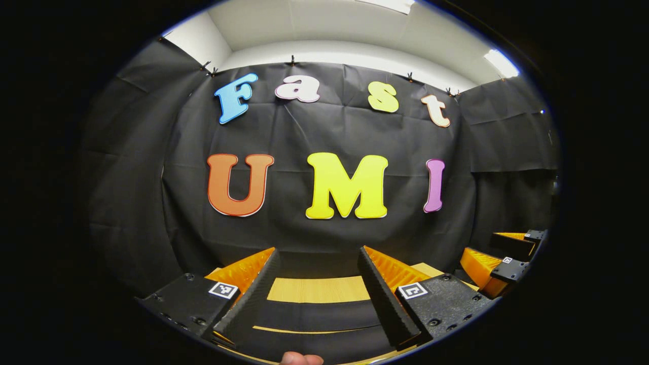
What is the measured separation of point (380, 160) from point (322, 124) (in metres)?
0.328

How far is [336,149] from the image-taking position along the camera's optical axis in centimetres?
69.5

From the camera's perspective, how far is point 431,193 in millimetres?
699

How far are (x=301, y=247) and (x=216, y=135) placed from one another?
0.734m

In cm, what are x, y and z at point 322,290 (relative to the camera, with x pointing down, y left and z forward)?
(52.6, 0.2, 57.1)

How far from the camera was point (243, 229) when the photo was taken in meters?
0.595

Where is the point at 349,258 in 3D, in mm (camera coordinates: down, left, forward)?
(377, -118, 660)

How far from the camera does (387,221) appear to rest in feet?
2.239

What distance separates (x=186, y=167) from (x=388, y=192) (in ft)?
3.142

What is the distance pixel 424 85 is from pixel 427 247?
1.252 meters

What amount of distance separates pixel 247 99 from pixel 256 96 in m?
0.055

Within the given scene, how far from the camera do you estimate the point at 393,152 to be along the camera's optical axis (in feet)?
2.364

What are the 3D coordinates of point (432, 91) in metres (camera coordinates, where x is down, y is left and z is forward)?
(-0.778, -0.803, 0.789)

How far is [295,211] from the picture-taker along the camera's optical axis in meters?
0.642

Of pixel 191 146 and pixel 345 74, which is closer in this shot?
pixel 191 146

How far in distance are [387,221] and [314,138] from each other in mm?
541

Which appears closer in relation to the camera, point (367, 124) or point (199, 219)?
point (199, 219)

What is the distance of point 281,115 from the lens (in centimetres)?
70.2

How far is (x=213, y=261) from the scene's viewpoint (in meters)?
0.598

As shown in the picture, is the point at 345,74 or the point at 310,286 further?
the point at 345,74

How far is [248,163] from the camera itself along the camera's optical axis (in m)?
0.639
